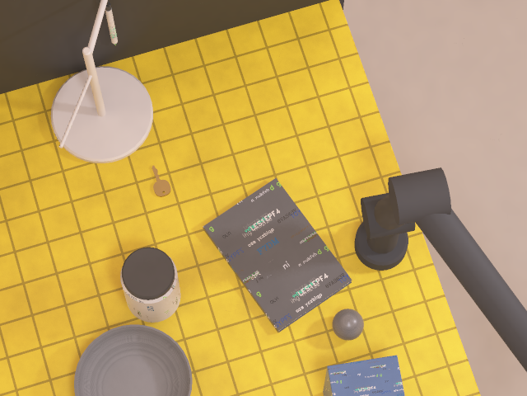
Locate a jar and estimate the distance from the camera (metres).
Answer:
[151,285], 2.372 metres

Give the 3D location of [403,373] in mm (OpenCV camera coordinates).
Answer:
(205, 255, 2468)

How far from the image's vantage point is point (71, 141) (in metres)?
2.57

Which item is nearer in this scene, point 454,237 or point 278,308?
point 454,237

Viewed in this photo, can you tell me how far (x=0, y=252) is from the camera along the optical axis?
2.52 meters

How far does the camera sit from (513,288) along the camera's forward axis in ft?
11.26

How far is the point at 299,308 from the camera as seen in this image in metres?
2.48

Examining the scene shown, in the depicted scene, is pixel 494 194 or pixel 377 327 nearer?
pixel 377 327

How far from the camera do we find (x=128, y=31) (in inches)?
99.88

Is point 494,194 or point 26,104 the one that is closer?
point 26,104

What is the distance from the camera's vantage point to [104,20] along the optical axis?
8.120 ft

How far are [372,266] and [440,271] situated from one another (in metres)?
0.97

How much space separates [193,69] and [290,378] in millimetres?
507

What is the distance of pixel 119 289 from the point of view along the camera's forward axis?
8.225 ft

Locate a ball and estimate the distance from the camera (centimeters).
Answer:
(347, 324), 244.4 centimeters

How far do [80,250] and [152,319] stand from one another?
0.16 m

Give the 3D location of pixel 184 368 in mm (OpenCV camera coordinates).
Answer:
(-115, 245, 2443)

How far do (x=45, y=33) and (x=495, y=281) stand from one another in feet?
2.57

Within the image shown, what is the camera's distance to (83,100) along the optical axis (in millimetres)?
2587
